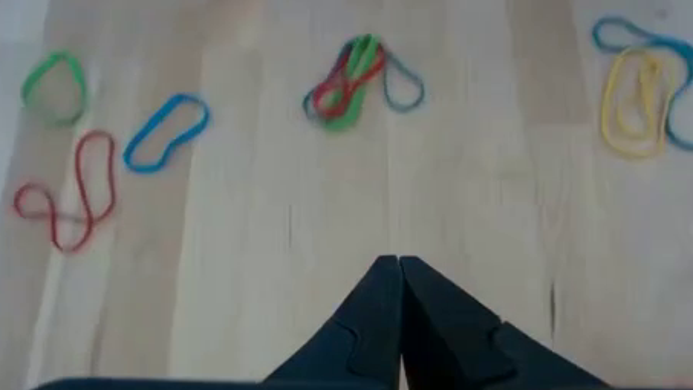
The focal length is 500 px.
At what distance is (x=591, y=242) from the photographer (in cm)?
31.7

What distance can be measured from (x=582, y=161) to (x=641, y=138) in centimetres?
4.5

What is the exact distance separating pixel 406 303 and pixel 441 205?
0.252 meters

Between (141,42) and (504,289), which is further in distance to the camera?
(141,42)

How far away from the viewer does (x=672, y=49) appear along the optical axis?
358 millimetres

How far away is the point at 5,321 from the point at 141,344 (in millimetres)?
98

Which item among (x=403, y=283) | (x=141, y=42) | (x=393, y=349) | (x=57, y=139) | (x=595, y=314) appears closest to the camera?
(x=393, y=349)

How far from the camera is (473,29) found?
0.375 metres

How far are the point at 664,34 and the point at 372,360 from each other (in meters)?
0.402

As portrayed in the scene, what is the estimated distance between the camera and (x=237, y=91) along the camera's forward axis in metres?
0.372

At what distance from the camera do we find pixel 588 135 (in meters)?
0.341

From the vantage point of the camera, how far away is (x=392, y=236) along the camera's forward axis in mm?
327

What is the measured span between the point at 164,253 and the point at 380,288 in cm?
28.0

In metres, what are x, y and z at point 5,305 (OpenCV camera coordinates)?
(-0.232, 0.075, 0.329)

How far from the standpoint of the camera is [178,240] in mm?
336

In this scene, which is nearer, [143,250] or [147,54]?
[143,250]

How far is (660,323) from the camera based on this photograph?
11.75 inches

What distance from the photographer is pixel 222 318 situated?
317 mm

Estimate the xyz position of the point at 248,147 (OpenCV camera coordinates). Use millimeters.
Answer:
(-71, -34, 355)

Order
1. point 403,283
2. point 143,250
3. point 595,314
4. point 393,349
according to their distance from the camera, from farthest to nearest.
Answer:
point 143,250 > point 595,314 > point 403,283 > point 393,349

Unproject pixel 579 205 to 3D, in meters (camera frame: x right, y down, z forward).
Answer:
(0.152, 0.007, 0.325)

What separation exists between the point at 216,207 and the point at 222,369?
0.351 ft
